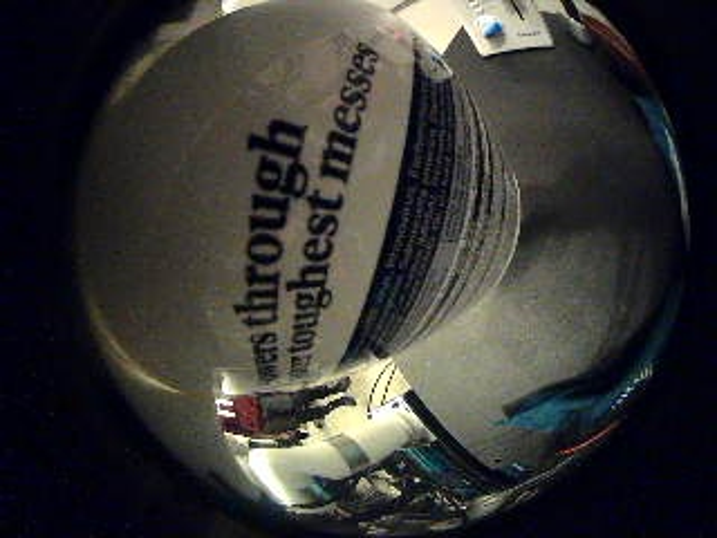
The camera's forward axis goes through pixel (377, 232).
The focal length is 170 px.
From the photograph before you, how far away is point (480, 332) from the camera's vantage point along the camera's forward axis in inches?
6.04

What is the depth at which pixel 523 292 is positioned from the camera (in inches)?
5.25

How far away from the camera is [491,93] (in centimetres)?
19.7

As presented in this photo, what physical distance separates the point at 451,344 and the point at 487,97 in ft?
1.23

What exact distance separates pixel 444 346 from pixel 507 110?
343 mm

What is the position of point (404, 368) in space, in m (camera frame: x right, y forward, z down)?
(0.036, 0.207, 0.217)

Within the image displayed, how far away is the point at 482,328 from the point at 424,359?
0.10 m

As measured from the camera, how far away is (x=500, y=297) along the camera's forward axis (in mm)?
150

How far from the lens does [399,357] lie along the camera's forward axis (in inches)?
8.63

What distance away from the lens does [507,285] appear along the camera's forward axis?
0.15 m

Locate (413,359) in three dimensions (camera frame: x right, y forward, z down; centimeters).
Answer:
(4.8, 20.3, 19.4)

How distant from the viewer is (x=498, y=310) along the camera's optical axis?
0.15m

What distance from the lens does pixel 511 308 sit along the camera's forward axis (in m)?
0.14

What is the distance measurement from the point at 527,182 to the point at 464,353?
0.21 m

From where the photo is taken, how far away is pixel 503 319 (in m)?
0.14

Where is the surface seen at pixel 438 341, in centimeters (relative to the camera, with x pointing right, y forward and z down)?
(7.5, 18.7, 15.1)
